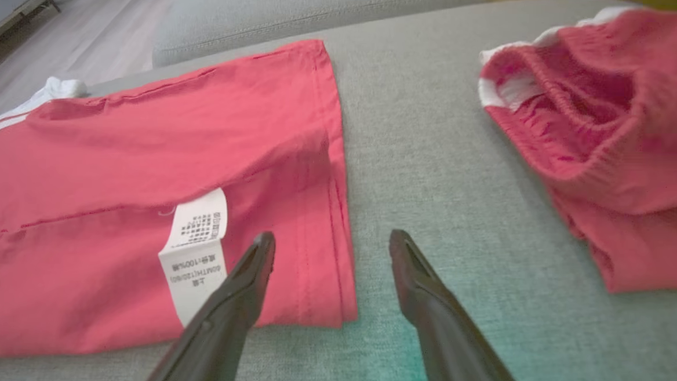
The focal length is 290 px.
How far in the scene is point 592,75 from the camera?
0.453 feet

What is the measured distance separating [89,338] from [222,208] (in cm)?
8.6

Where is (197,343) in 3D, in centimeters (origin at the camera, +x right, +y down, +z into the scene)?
(-3.2, 3.5, 6.0)

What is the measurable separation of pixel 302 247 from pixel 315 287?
0.021 metres

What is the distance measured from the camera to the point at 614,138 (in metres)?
0.105

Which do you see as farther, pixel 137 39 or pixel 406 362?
pixel 137 39

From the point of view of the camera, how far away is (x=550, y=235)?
13.0cm

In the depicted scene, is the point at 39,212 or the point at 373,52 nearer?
the point at 39,212

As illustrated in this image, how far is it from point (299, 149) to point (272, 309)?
74 millimetres

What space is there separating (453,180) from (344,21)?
37.0 centimetres

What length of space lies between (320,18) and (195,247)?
41.8 cm

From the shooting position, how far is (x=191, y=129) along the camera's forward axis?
7.86 inches

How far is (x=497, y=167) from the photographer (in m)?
0.156

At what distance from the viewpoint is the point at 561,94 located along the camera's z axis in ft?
0.465

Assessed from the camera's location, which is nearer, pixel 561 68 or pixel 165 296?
pixel 165 296

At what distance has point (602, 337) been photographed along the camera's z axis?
105 millimetres

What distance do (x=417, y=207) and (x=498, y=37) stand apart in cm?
18.9

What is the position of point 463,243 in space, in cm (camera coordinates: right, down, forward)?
(5.8, 2.5, 13.2)

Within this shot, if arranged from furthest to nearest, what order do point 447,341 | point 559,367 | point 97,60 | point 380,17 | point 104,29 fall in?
point 104,29 → point 97,60 → point 380,17 → point 559,367 → point 447,341

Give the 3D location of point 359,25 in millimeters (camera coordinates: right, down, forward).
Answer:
(21, -165, 300)

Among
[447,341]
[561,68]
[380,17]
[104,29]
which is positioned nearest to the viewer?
[447,341]

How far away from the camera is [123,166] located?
0.188 m

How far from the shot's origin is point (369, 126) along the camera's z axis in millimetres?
186
